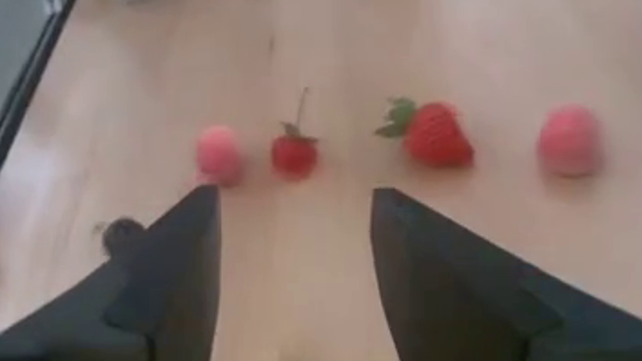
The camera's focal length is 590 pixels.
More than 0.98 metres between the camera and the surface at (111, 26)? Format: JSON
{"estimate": false}
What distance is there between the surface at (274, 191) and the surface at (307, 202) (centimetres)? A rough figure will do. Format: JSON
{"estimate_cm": 2}
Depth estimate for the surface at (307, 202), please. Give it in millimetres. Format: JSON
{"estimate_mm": 329}
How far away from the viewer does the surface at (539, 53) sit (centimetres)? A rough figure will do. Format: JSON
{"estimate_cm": 35}
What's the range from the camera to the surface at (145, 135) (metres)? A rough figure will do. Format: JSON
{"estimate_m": 0.41}
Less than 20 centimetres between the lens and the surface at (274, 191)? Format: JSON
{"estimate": false}
